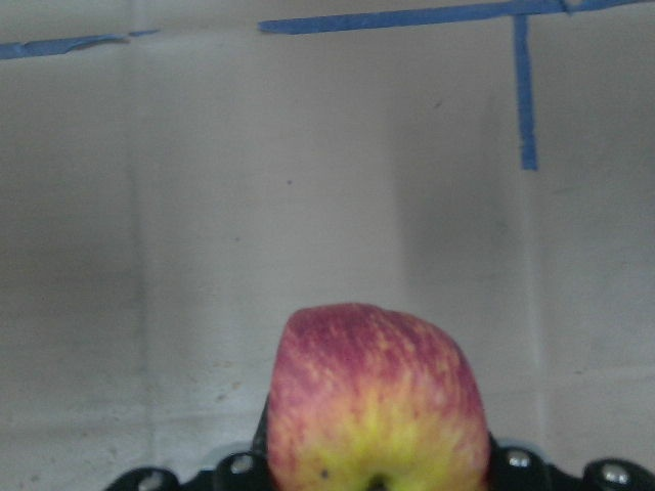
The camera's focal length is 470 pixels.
1. What is the depth value of the point at column 435, row 365? A rough figure will do.
Approximately 11 cm.
2. Depth of the point at column 400, row 23 from the viewer? A rough figure will do.
Approximately 30 cm.
3. Say the depth of the point at column 33, row 75. A rough figure will do.
Approximately 30 cm.
4. How far is it from the point at column 62, row 24 over to the point at column 571, row 221? A rough figure will do.
Approximately 35 cm.
5. What distance is there between the point at column 435, row 365 and the point at column 33, row 75? A rough figure will do.
Approximately 31 cm.
6. What's the camera depth reading for the point at column 62, row 24? A rough figure will do.
Approximately 30 cm.
